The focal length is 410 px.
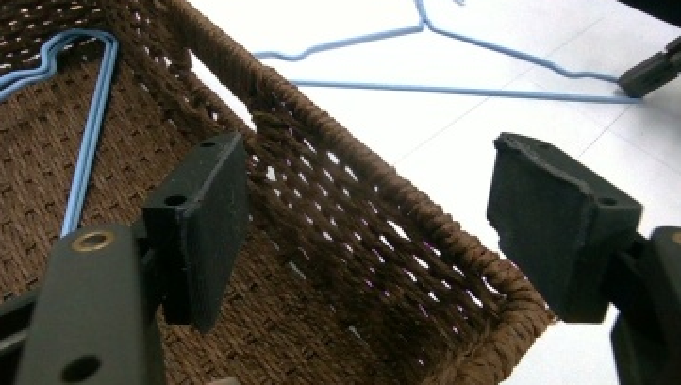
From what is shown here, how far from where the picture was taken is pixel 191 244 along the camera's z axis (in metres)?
0.077

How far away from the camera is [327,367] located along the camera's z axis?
214mm

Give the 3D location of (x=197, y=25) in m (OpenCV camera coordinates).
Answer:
(-0.073, -0.085, 0.210)

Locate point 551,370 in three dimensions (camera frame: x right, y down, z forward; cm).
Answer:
(11.9, 10.1, 22.7)

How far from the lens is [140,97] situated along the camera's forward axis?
12.62 inches

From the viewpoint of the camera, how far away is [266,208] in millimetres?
242

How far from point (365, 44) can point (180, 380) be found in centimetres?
33.0

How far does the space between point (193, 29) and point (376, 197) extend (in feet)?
0.456

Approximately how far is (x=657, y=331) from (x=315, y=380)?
0.172 meters

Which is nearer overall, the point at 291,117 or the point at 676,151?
the point at 291,117

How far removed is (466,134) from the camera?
340mm

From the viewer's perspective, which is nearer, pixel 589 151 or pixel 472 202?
pixel 472 202

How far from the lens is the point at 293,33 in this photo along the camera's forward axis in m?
0.403

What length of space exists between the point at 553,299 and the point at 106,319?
0.084m

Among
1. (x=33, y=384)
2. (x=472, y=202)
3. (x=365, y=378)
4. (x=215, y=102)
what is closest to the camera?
(x=33, y=384)

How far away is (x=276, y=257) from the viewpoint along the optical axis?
250 millimetres

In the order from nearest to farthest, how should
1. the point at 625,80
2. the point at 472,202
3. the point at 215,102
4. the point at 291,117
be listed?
the point at 291,117, the point at 215,102, the point at 472,202, the point at 625,80

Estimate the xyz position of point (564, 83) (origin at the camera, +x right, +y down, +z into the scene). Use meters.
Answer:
(0.219, -0.106, 0.398)

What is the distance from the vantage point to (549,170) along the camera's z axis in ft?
0.292

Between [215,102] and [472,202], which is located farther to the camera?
[472,202]

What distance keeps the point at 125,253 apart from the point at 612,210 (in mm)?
88

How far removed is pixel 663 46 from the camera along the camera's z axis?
45.5 centimetres

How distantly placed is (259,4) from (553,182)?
1.354ft
